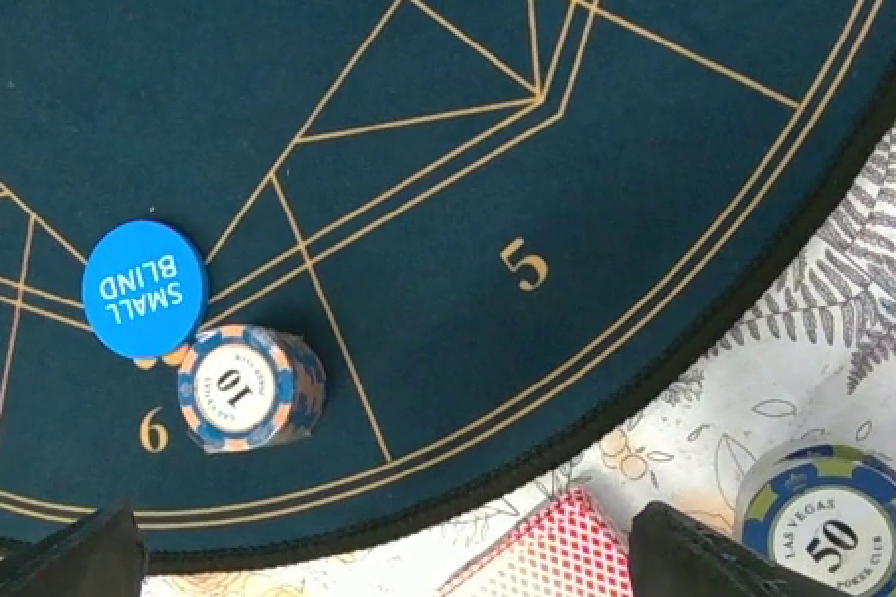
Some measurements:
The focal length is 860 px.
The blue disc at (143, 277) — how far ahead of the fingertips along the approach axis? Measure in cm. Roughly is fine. 16 cm
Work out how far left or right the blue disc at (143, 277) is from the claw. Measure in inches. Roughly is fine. 3 in left
